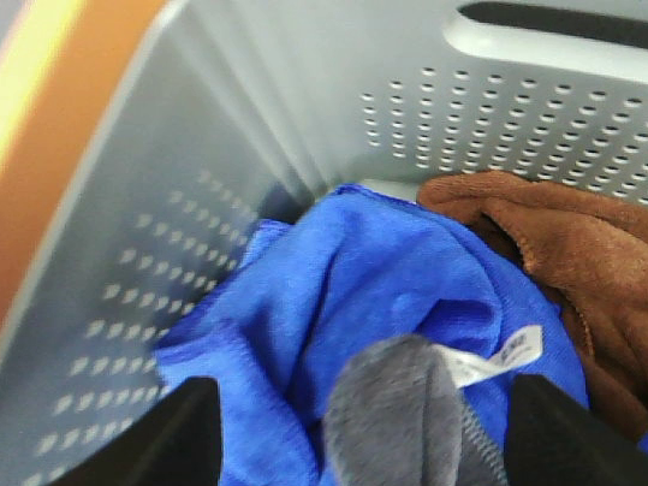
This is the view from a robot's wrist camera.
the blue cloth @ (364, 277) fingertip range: 3.9 inches
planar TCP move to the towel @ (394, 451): Right by 0.4 inches, then down by 1.2 inches
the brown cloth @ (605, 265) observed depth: 9.5 inches
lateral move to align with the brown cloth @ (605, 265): Right by 3.9 inches
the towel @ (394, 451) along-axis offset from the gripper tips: 1.1 inches
